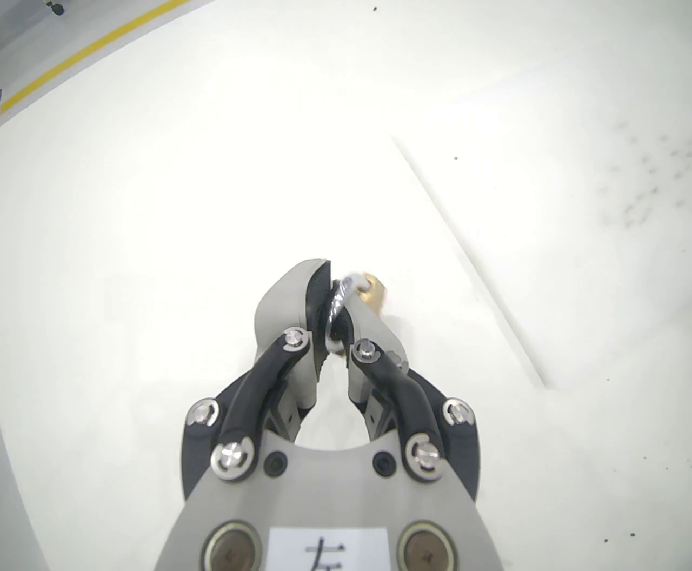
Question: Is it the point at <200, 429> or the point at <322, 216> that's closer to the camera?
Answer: the point at <200, 429>

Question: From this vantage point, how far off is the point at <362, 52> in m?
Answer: 0.196 m

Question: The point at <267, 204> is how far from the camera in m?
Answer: 0.183 m

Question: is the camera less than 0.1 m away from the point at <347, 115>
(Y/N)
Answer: N

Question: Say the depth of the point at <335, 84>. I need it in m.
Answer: 0.193 m

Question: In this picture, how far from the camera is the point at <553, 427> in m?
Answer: 0.151 m

